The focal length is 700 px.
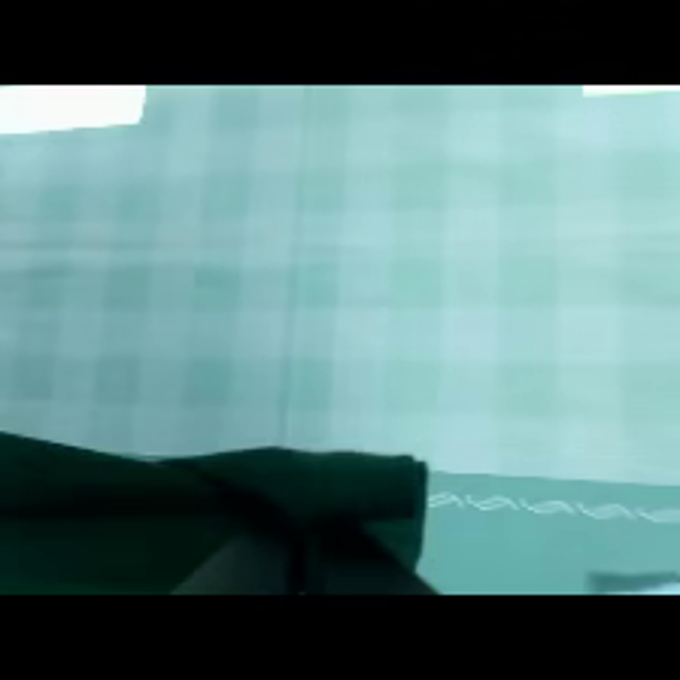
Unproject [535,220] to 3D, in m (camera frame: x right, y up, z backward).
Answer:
(0.173, 0.114, -0.501)

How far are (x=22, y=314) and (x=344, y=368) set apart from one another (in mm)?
284

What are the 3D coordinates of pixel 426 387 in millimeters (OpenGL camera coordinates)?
(94, -7, -497)

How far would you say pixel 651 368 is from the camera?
461 mm

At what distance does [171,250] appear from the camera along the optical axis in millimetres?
569

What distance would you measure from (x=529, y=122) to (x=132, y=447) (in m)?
0.388

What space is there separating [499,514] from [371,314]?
169 millimetres

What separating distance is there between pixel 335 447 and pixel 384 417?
0.042 metres

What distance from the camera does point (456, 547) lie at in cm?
47.0

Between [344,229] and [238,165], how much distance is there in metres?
0.109

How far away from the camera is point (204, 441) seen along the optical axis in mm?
532

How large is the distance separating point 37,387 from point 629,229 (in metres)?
0.468

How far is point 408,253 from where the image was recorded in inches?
20.52

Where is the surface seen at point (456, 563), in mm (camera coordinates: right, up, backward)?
(109, -125, -468)

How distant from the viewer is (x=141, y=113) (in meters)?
0.602

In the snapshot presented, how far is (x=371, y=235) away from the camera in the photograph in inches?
20.86

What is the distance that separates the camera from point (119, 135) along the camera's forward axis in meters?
0.608

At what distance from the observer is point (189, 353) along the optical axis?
0.548 m
